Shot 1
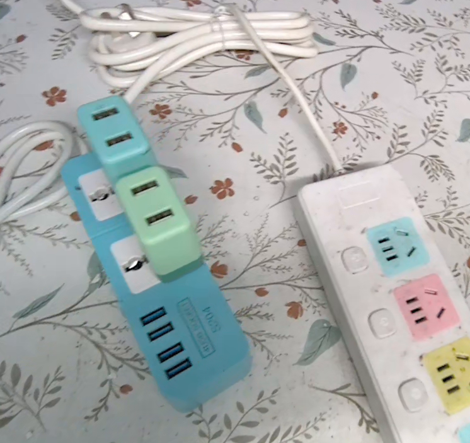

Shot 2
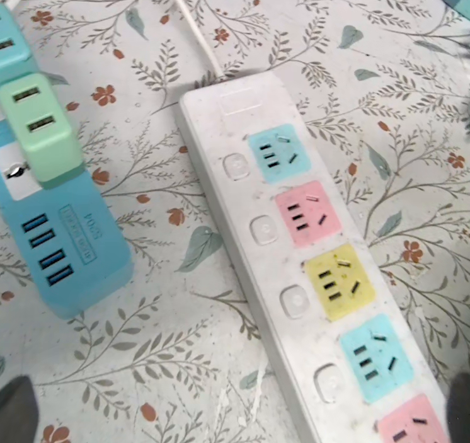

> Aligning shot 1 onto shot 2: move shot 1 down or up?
up
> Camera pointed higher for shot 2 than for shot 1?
no
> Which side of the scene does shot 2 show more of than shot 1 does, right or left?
right
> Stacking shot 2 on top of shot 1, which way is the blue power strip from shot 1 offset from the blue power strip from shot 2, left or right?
right
